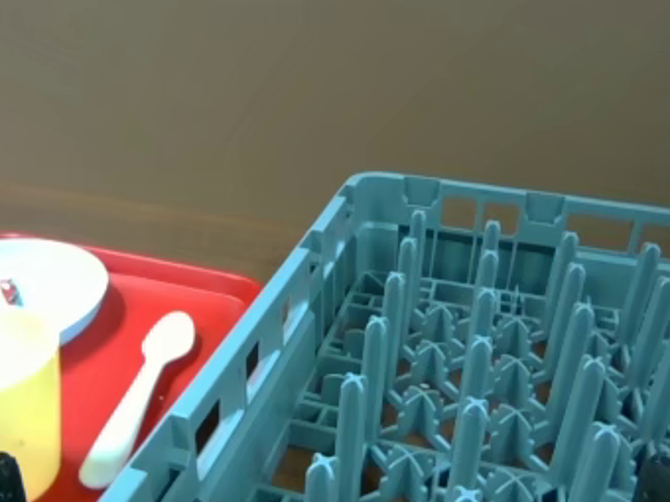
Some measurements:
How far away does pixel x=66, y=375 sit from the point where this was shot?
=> Approximately 41.3 cm
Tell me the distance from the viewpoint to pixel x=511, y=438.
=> Approximately 35.6 cm
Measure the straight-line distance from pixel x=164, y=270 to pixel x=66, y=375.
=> Approximately 14.1 cm
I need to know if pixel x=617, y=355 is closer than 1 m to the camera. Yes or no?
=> Yes
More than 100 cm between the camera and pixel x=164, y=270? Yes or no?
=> No
